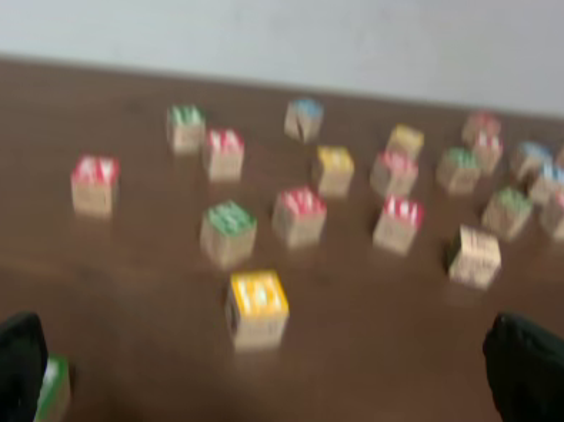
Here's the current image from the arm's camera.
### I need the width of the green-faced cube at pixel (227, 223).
4.5 centimeters

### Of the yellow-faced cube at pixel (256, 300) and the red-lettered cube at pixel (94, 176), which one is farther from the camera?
The red-lettered cube

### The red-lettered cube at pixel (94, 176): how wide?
3.2 centimeters

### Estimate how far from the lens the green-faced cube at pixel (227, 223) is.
32.8 centimeters

